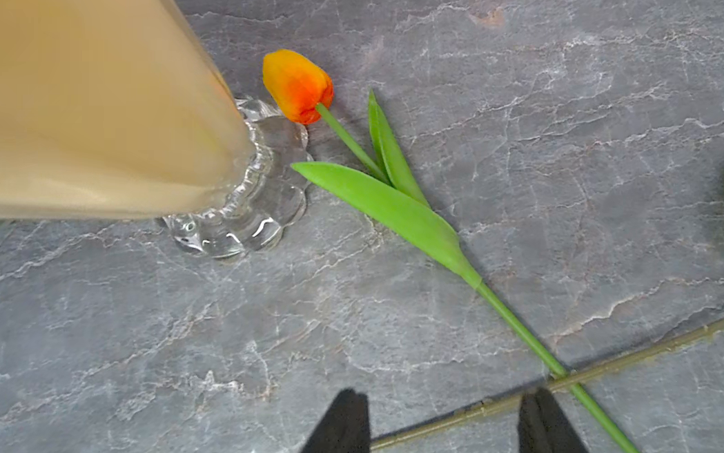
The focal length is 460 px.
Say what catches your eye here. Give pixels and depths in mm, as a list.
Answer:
- orange tulip (295, 85): 256 mm

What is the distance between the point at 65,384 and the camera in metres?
0.290

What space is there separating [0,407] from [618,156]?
35.6 centimetres

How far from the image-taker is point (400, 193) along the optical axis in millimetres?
244

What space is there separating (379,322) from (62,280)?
183mm

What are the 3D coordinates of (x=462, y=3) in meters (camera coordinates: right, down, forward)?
(0.064, -0.132, 0.274)

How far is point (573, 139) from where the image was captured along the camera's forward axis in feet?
0.810

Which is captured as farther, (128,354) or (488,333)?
(128,354)

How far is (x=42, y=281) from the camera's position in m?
0.303

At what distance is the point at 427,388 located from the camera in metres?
0.247

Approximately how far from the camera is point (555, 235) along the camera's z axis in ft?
0.794

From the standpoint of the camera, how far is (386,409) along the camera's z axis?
0.250m

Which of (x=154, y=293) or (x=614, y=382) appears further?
(x=154, y=293)

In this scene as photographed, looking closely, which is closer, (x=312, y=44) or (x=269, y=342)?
(x=269, y=342)

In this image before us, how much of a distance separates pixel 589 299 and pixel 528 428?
0.555 feet

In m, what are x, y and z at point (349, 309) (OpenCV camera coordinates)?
(-0.004, 0.040, 0.261)

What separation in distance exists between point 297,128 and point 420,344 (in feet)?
0.440

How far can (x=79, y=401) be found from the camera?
28.7cm
